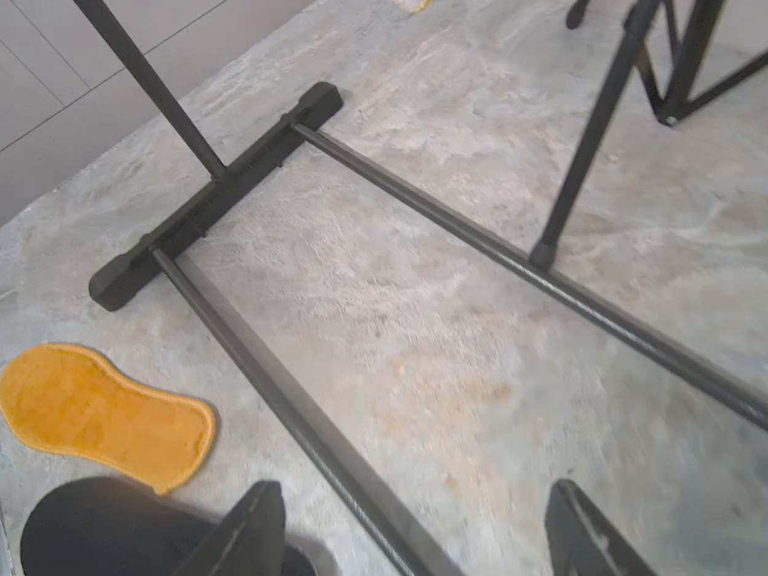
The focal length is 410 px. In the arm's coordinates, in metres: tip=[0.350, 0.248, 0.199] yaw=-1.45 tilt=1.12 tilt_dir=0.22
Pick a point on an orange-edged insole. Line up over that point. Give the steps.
Orange-edged insole: at (77, 409)
Going straight down, the gripper lands at: (475, 558)
Offset right in the image ~ -0.324 m
Offset up in the image ~ 0.097 m
Image right, in the arm's axes = (cos(yaw), sin(yaw)) = (cos(-1.45), sin(-1.45)) = (0.121, -0.993)
Image up, in the arm's axes = (-sin(yaw), cos(yaw)) = (0.993, 0.121)
Move = offset right * image right + offset up * image up = -0.324 * (0.121, -0.993) + 0.097 * (0.993, 0.121) = (0.057, 0.333) m
Goal = tip + move = (0.350, 0.248) + (0.057, 0.333) = (0.407, 0.581) m
Distance to move = sqrt(0.057**2 + 0.333**2) = 0.338 m
Already lined up (within 0.02 m)? 0.338 >= 0.02, so no
